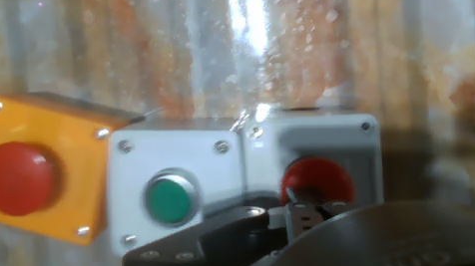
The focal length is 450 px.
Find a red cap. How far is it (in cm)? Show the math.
Location: (16, 168)
Endpoints: (17, 142), (17, 215)
Span in pixels = 215 - 142 = 73 px
Real span ~ 3.9 cm
Distance = focal length * real span / span in pixels = 450 * 3.9 / 73 = 24.0 cm
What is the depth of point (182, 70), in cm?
31.4
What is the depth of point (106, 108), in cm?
32.0
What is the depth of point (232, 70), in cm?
31.0
